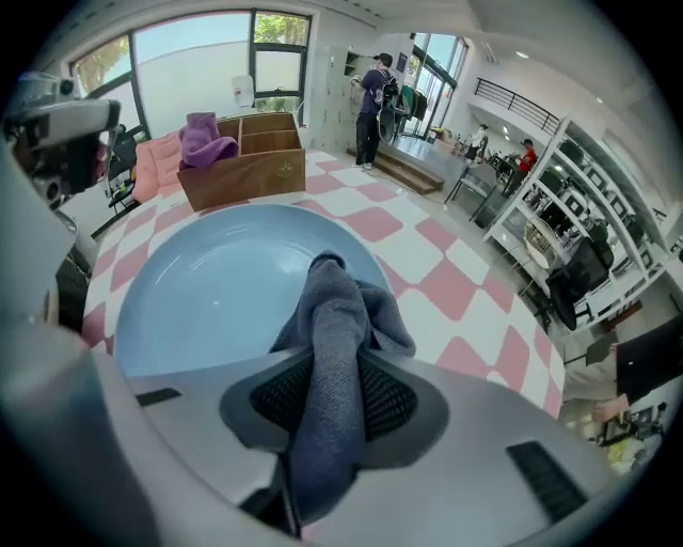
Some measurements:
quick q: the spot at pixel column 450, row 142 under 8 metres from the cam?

Yes.

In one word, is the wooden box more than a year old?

Unknown

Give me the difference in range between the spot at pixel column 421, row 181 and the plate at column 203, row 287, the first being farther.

Approx. 2.04 metres.

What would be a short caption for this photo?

Robot gripper holding a dark cloth

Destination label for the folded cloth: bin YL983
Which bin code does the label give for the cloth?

YL983

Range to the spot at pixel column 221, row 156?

Approx. 0.17 metres.

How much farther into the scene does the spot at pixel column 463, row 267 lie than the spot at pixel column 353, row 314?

Approx. 0.10 metres.

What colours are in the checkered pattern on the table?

Pink and white

